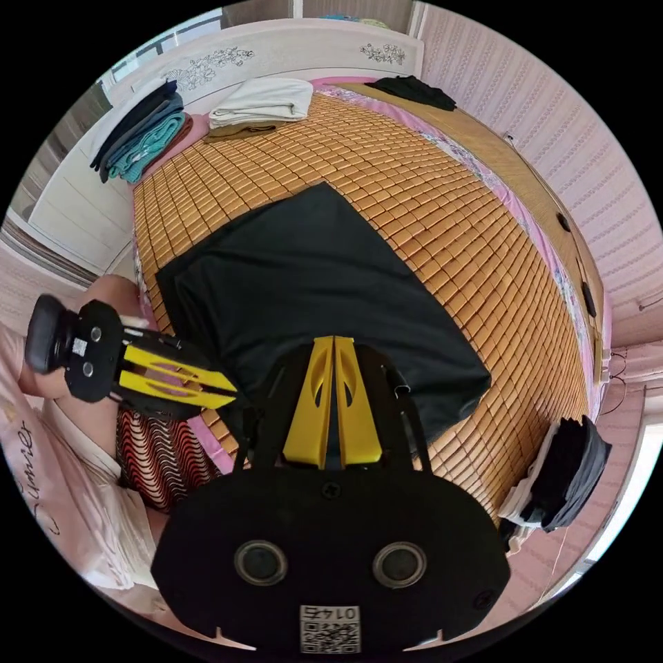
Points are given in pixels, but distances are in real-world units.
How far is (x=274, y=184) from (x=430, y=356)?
466mm

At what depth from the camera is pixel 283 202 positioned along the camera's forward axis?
310 mm

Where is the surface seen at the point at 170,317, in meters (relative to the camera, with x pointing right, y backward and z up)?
(-0.299, -0.281, 0.042)

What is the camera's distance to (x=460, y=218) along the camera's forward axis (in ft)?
1.152

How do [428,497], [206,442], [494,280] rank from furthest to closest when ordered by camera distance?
[494,280] → [206,442] → [428,497]

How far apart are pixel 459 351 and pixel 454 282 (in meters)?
0.134

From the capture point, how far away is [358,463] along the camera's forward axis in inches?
2.26

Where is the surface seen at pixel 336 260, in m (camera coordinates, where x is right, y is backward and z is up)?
(0.004, -0.303, 0.131)

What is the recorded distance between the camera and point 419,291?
1.038 ft

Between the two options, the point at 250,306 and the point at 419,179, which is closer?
the point at 250,306

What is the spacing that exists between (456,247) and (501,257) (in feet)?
0.495

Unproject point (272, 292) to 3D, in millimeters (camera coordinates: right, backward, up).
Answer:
(-97, -291, 75)

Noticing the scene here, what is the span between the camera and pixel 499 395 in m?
0.299

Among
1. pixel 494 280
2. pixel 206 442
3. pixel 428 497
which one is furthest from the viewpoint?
pixel 494 280

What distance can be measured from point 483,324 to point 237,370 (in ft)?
1.463

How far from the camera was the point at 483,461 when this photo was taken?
0.911 ft

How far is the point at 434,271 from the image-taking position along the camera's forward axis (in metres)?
0.326

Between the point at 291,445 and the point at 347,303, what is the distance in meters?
0.250

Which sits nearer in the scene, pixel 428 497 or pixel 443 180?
pixel 428 497

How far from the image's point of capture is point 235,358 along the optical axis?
27.6 centimetres

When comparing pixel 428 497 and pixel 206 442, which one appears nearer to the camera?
pixel 428 497

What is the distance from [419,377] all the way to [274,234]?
0.337m

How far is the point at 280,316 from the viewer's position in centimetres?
28.7
